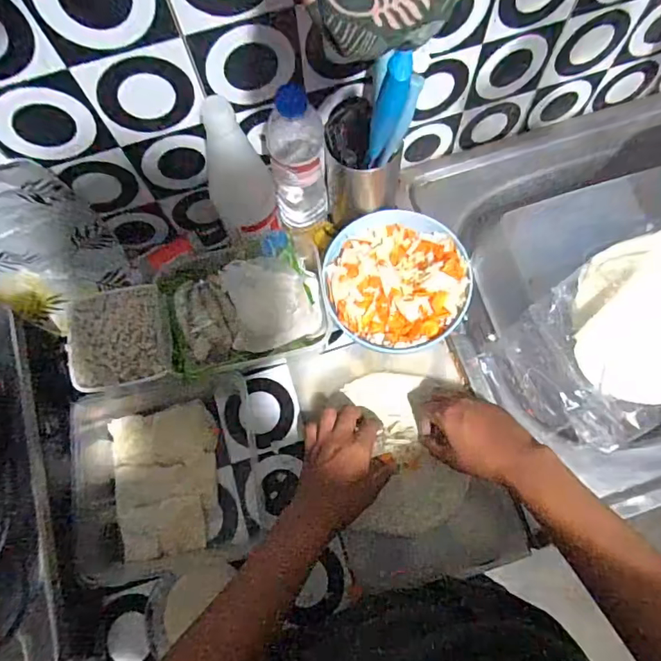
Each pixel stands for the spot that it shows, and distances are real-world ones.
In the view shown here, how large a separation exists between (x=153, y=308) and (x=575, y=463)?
0.52 metres

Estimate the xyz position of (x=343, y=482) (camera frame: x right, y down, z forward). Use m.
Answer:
(0.013, 0.153, 0.496)

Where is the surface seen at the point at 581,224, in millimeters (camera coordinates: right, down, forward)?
(327, -138, 643)

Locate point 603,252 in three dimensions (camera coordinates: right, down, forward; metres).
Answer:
(0.341, -0.097, 0.616)

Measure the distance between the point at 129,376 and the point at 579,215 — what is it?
1.971 ft

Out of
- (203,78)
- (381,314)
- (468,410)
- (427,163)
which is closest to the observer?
(203,78)

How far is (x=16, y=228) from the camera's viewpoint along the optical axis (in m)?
0.57

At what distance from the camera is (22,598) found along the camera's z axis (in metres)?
0.50

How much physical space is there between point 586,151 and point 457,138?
0.20m

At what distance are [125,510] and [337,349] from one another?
1.009 feet

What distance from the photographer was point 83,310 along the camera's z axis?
59.8 centimetres

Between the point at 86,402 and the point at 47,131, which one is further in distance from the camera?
the point at 86,402

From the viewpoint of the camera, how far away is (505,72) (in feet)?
1.93

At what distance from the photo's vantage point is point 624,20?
1.870ft

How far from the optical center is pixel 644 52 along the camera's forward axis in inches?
24.73

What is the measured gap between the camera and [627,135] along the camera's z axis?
28.01 inches

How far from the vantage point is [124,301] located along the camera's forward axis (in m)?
0.59

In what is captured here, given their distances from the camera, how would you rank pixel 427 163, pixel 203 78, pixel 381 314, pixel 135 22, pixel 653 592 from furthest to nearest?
pixel 427 163, pixel 381 314, pixel 203 78, pixel 135 22, pixel 653 592

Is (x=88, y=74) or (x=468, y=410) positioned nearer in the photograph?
(x=88, y=74)

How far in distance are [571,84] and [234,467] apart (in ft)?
2.16

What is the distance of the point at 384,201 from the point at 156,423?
1.282ft

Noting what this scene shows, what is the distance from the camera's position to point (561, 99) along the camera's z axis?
2.229 ft

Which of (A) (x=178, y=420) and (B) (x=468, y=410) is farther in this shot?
(A) (x=178, y=420)
